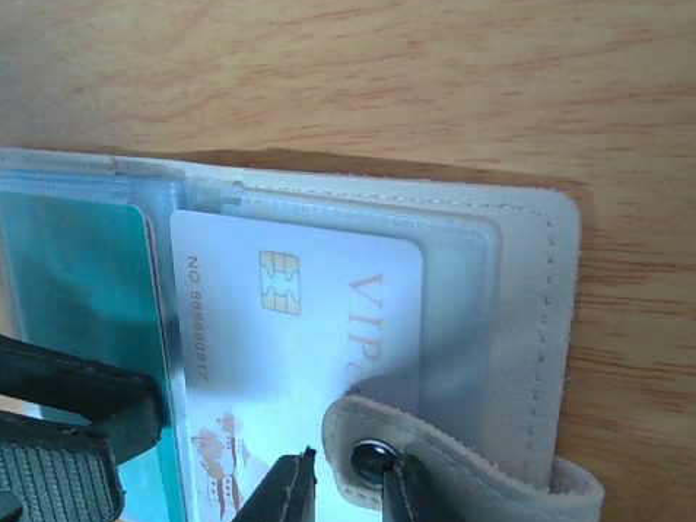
pixel [177, 98] z distance from camera: 4.6 inches
pixel [25, 155] camera distance: 6.0 inches
distance between pixel [387, 411] and pixel [25, 155]: 4.8 inches
pixel [669, 111] / pixel [174, 137] distance: 3.6 inches
measured distance pixel [48, 372] to pixel [177, 98]: 2.6 inches
proximity winner pixel [669, 111] vs pixel [387, 411]: pixel [669, 111]
